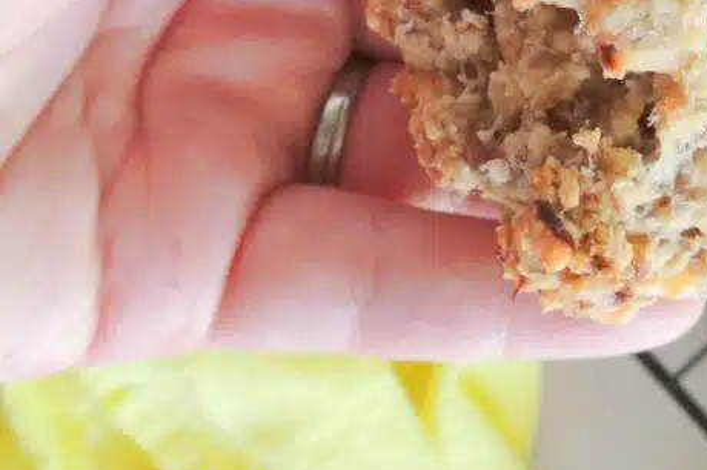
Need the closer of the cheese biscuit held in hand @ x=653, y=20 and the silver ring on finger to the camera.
The cheese biscuit held in hand
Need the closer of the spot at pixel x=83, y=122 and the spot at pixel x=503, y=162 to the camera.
The spot at pixel x=503, y=162
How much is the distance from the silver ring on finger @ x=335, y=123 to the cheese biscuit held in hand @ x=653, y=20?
85 mm
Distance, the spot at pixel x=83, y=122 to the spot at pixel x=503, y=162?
70 mm
